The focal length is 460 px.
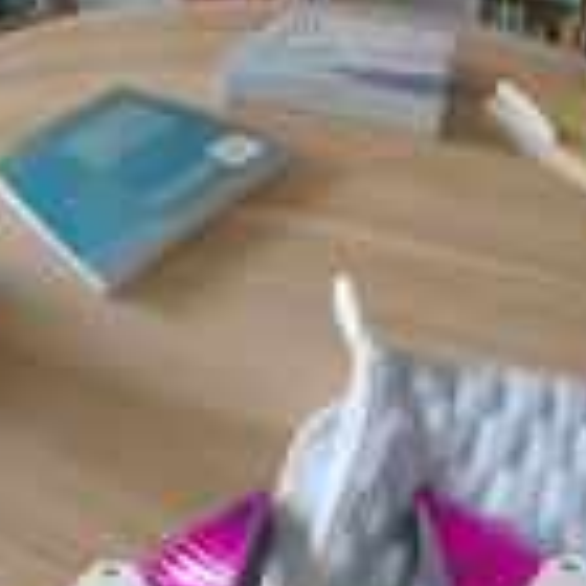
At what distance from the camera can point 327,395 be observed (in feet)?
0.748

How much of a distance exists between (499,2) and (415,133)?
1.465 meters

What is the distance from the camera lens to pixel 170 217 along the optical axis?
29.4cm

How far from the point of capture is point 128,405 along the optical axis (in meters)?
0.225

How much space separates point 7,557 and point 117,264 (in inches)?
7.29

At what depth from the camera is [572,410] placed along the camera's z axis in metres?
0.197

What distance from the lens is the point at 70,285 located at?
282 mm

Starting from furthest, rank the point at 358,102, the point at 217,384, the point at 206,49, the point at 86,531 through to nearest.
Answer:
the point at 206,49 → the point at 358,102 → the point at 217,384 → the point at 86,531

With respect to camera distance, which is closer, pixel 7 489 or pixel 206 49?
pixel 7 489

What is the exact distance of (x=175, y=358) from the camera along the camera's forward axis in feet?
0.800

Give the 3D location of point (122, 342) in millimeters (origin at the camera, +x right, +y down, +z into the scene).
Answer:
(-99, 27, 251)

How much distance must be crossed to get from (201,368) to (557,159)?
349 mm

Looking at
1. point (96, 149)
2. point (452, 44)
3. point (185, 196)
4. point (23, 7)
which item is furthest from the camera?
point (23, 7)

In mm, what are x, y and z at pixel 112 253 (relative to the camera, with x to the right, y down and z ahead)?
(-115, -26, 275)

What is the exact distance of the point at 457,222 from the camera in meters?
0.312

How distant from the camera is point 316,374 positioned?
0.235 metres

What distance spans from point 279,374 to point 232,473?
2.30 inches

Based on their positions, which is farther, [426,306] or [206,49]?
[206,49]

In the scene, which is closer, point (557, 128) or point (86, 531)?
point (86, 531)

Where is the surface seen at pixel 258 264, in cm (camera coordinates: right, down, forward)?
(-2.1, -1.8, 28.7)

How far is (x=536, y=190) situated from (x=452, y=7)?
3.351 feet

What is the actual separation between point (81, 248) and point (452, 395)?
24.2 cm

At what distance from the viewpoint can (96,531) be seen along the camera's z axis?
0.594 ft
